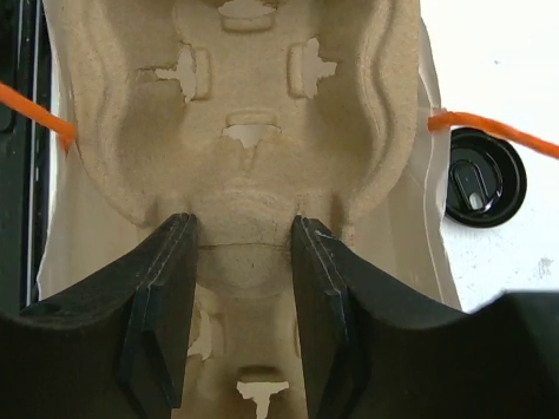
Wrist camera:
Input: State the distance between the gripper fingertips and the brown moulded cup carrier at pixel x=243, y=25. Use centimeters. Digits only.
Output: 6.9
